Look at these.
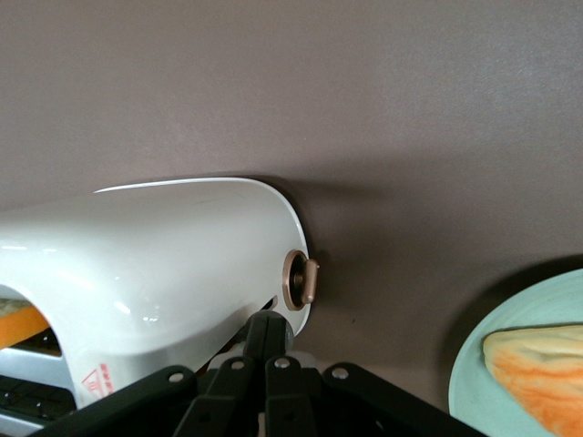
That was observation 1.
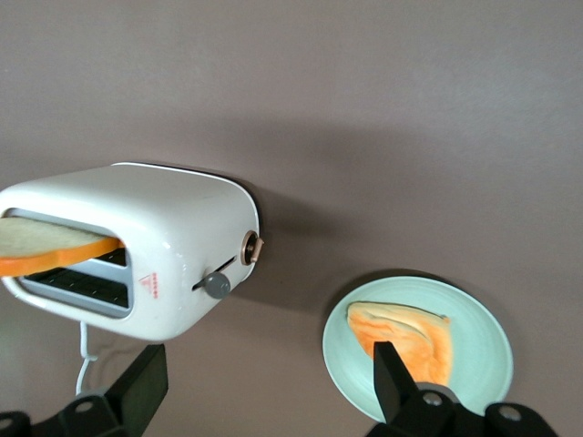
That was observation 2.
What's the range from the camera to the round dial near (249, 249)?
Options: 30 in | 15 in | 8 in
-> 15 in
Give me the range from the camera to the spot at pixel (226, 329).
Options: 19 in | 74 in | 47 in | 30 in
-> 19 in
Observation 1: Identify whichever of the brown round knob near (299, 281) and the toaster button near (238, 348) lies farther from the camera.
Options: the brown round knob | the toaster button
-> the brown round knob
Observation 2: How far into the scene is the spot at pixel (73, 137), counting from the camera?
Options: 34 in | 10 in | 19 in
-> 19 in
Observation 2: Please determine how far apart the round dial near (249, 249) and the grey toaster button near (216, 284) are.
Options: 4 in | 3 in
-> 4 in
